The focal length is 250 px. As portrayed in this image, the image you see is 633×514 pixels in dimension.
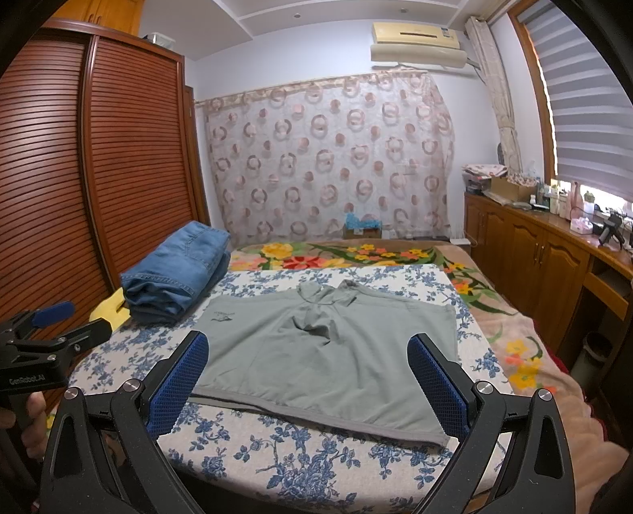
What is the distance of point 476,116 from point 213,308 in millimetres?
2521

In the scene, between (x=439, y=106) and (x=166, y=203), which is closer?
(x=166, y=203)

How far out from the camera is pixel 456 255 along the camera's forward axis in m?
1.243

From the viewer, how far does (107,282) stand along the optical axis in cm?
75.0

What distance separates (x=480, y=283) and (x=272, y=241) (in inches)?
74.68

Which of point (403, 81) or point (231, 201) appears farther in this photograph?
point (231, 201)

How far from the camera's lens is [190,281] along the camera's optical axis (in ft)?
1.421

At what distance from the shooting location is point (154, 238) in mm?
1016

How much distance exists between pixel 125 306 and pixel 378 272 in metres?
0.770

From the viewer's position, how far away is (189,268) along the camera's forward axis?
17.83 inches

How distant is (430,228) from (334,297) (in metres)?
1.942

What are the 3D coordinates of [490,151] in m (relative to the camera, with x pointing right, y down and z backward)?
(1.657, -1.007, -1.765)

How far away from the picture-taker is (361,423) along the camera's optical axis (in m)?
0.206

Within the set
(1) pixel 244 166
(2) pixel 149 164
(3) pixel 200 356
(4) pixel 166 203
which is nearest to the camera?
(3) pixel 200 356

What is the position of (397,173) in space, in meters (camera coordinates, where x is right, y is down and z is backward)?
(0.710, -0.724, -1.997)

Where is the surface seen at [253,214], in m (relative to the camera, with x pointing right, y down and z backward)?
(-0.605, -0.413, -2.325)

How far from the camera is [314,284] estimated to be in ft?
1.611

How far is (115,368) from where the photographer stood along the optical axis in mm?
280

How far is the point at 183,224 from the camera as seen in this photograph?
1.256 metres

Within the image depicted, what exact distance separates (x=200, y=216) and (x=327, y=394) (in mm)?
1456

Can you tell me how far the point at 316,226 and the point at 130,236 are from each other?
5.438 ft

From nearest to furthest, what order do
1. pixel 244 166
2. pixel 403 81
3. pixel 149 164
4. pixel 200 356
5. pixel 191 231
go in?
pixel 200 356 < pixel 191 231 < pixel 149 164 < pixel 403 81 < pixel 244 166

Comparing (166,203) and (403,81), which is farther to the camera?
(403,81)
